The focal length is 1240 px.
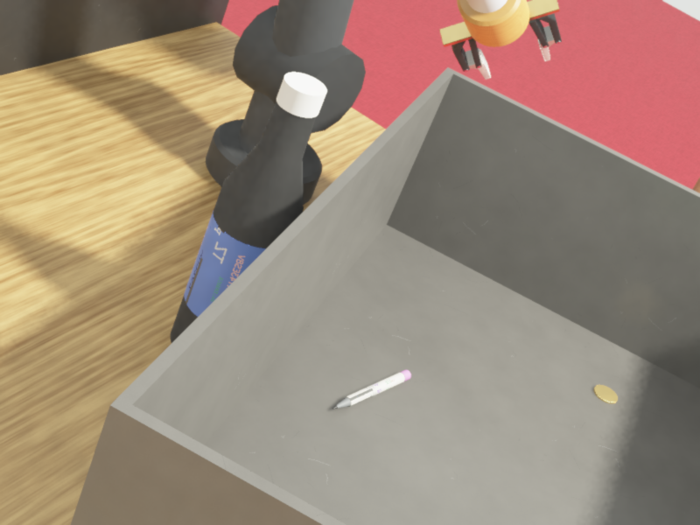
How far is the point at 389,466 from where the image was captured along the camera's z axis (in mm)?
903

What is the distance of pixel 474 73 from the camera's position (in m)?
3.824

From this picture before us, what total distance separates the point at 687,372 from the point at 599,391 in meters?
0.115

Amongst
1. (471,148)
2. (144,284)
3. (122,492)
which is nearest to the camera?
(122,492)

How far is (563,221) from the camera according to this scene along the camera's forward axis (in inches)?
44.33

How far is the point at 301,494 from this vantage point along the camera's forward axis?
0.847m

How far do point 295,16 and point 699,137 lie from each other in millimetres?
3233

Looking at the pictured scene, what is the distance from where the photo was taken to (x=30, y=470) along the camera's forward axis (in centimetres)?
78.3

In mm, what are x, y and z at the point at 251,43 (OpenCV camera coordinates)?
(-87, -194, 1098)

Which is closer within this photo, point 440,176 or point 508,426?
point 508,426

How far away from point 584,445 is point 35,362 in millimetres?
442

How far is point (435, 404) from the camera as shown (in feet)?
3.228

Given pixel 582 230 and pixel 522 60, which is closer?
pixel 582 230

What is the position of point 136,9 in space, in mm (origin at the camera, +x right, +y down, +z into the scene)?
(-222, -264, 1292)

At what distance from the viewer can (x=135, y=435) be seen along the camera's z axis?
606 mm

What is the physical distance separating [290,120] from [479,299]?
0.370m

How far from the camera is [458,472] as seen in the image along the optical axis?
925 mm
